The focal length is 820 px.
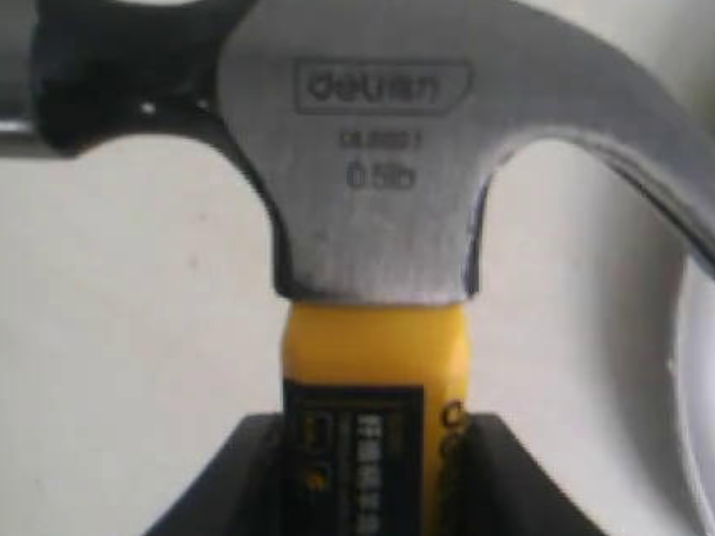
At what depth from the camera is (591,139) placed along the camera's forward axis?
94mm

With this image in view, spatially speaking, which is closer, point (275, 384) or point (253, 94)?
point (253, 94)

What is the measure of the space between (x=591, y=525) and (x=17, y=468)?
0.172 metres

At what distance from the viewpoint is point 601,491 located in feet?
0.795

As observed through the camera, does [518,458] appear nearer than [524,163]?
Yes

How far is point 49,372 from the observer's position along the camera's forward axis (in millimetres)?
212

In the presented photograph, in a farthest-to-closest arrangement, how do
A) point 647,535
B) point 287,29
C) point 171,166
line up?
point 647,535 → point 171,166 → point 287,29

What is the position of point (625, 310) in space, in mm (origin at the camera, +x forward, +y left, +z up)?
(232, -75, -12)

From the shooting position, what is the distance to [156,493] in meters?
0.222

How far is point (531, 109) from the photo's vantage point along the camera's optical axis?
0.300 ft

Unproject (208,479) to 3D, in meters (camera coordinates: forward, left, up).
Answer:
(0.095, 0.017, -0.024)

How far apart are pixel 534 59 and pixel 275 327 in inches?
5.49

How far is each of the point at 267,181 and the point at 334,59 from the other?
0.015 metres

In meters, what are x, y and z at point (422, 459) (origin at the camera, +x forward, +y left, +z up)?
(0.104, -0.008, -0.024)

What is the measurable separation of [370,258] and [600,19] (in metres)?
0.148

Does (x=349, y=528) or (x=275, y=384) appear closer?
(x=349, y=528)

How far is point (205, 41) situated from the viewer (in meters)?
0.088

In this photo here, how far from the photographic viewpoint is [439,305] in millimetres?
100

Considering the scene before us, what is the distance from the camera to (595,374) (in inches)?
9.24

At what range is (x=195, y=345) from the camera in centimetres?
21.6

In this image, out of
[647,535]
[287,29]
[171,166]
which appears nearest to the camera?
[287,29]

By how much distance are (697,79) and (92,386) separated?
179 millimetres
